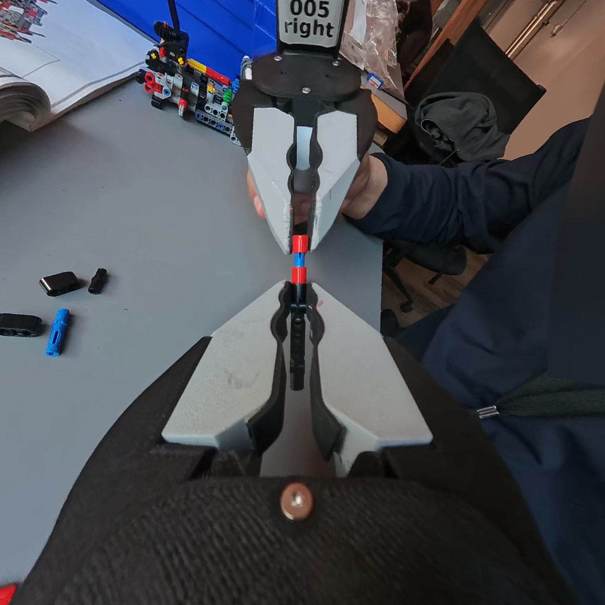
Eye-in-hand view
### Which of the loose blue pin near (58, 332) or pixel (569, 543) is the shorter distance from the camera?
Going with the loose blue pin near (58, 332).

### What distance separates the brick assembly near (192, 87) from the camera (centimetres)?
Close to 29.2 centimetres.

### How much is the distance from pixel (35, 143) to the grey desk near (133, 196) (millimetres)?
approx 66 millimetres

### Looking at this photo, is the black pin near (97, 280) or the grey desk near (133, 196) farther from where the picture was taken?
Looks like the grey desk.

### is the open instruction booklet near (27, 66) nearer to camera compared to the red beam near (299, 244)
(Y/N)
N

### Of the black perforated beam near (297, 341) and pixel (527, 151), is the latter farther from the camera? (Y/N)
Y

